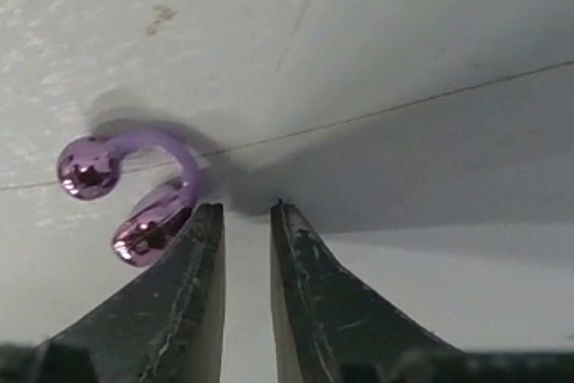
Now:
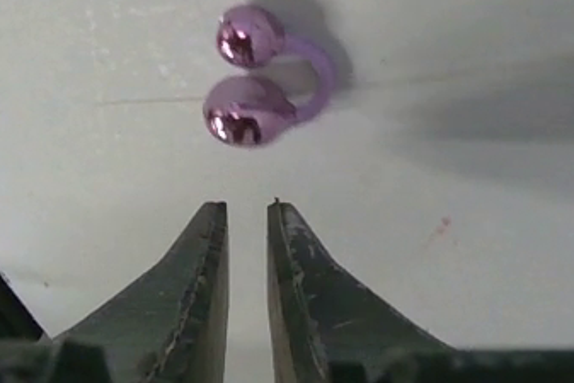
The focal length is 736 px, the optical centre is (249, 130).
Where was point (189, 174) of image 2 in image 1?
[49, 256]
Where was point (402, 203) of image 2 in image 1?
[245, 263]
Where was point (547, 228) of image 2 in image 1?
[382, 274]
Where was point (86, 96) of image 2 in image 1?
out of view
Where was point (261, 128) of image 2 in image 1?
moved
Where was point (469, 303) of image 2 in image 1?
hidden
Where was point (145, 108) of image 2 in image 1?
out of view
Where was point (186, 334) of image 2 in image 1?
on the gripper
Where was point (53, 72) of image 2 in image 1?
out of view
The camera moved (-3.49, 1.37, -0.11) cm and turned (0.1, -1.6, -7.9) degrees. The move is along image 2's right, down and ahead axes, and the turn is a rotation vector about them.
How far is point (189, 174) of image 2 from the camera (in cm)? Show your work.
Same point in image 1: (49, 256)
Lens distortion: small
Without the rotation = (49, 256) rotated by (-0.1, 1.6, 7.9) degrees = (55, 229)
Parallax in x = 55 - 189 = -134 px
Pixels from centre = 55 - 249 = -194 px
Depth = (focal length · move right - pixels from centre · move ahead) / parallax = (736 · (-3.49) - (-194) · (-0.11)) / (-134) = (-2568.64 - 21.34) / (-134) = -2589.98 / (-134) = 19.3 cm
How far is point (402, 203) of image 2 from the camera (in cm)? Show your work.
Same point in image 1: (245, 263)
Lens distortion: small
Without the rotation = (245, 263) rotated by (-0.1, 1.6, 7.9) degrees = (247, 264)
Parallax in x = 247 - 402 = -155 px
Pixels from centre = 247 - 249 = -2 px
Depth = (focal length · move right - pixels from centre · move ahead) / parallax = (736 · (-3.49) - (-2) · (-0.11)) / (-155) = (-2568.64 - 0.22) / (-155) = -2568.86 / (-155) = 16.6 cm
